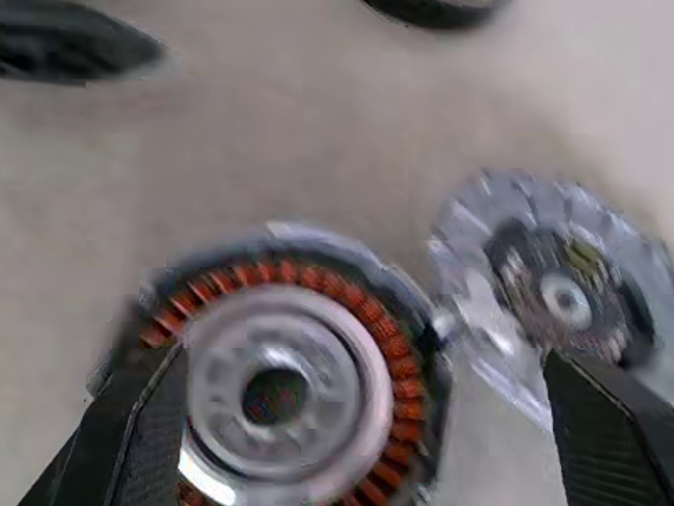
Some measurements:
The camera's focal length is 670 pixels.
Say the depth of the motor housing at pixel (284,404).
Approx. 0.162m

Report the depth value at the spot at (52,271).
Approx. 0.199m

how about the spot at (331,0), is it farther than 0.5m from the camera
(yes/no)
No

Could you work out the distance between the spot at (209,88) and the motor housing at pixel (284,404)?
Approx. 0.131m

I need the actual distance from the spot at (331,0) to the spot at (52,271), not the on-screen one.
Approx. 0.158m

Distance from camera: which is greater, the spot at (118,56) or the spot at (165,468)?
The spot at (118,56)

Measure the straight-line distance from the spot at (165,468) to the spot at (118,56).
Approx. 0.164m

Is the spot at (209,88) nearer to the point the photo was taken from than the spot at (380,380)? (yes/no)
No

